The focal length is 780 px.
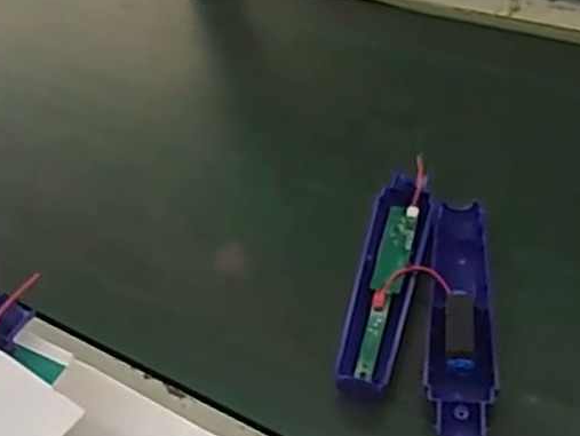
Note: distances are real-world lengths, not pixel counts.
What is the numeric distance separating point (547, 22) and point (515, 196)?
187 millimetres

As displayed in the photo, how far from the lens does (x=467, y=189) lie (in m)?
0.552

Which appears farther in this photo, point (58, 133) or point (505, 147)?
point (58, 133)

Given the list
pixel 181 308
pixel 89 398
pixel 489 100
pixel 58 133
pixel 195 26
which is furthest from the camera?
pixel 195 26

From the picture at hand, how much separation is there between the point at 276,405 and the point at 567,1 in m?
0.435

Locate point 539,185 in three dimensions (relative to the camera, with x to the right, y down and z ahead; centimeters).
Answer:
(17.3, -2.2, 54.5)

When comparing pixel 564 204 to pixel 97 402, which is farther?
pixel 564 204

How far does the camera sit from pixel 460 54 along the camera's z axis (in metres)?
0.633

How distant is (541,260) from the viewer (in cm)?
51.9

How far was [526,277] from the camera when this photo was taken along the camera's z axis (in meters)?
0.514

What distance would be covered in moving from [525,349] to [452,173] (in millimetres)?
141

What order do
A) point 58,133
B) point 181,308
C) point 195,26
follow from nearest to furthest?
point 181,308, point 58,133, point 195,26

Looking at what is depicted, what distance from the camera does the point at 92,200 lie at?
0.604 metres

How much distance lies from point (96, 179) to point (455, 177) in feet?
0.921

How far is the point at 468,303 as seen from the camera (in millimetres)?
466

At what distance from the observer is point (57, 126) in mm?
667

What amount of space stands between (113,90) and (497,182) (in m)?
0.344

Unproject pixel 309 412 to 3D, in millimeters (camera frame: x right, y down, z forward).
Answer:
(11, 114, 458)

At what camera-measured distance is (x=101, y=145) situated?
2.123 feet

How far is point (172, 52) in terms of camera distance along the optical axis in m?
0.716

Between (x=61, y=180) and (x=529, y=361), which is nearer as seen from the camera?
(x=529, y=361)

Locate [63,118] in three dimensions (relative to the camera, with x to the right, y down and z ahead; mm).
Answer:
(-198, -87, 673)

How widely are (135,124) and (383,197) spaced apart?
0.242 metres
